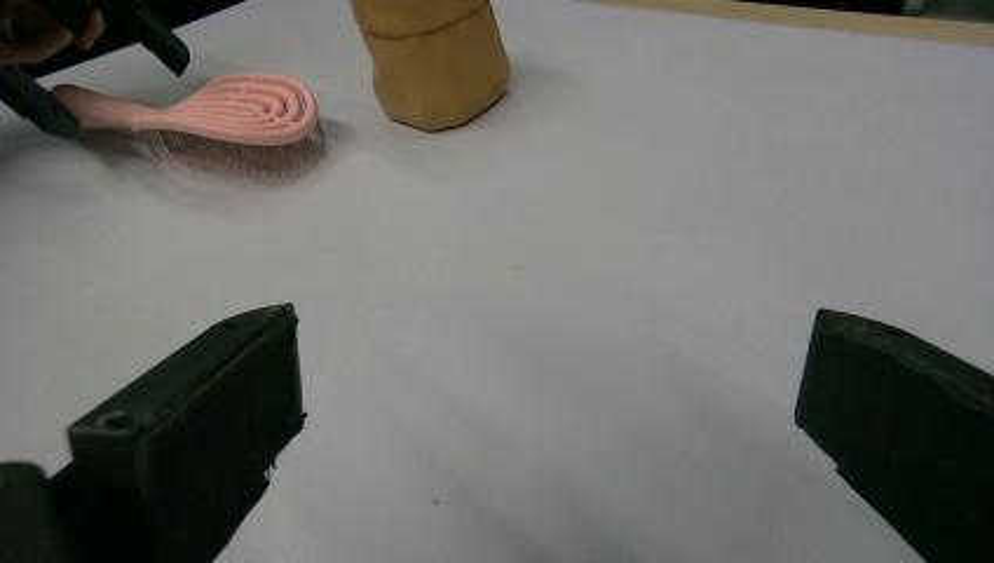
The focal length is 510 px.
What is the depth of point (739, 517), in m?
0.137
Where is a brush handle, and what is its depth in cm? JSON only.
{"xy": [104, 111], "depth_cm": 33.6}
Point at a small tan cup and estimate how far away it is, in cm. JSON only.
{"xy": [432, 38], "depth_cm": 26.9}
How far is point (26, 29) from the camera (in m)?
0.355
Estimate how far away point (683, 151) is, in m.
0.260
